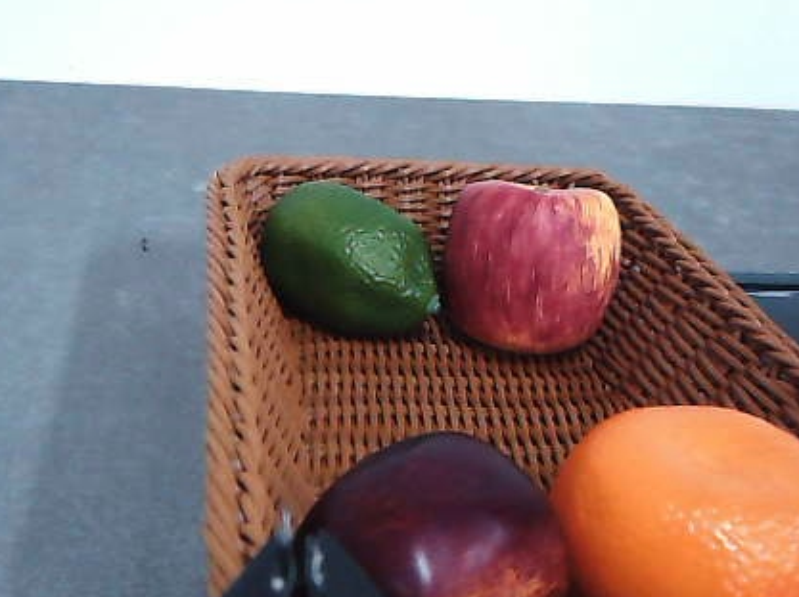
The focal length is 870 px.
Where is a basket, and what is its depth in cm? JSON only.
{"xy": [246, 393], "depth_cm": 24.5}
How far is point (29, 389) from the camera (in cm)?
35.0
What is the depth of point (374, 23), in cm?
69.3
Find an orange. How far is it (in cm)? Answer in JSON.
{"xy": [707, 530], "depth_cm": 21.0}
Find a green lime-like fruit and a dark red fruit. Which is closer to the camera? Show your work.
Green lime-like fruit: pixel (347, 261), depth ~ 34.9 cm
Dark red fruit: pixel (443, 546), depth ~ 19.9 cm
Comparison: 19.9 < 34.9
Closer: dark red fruit
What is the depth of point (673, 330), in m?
0.339
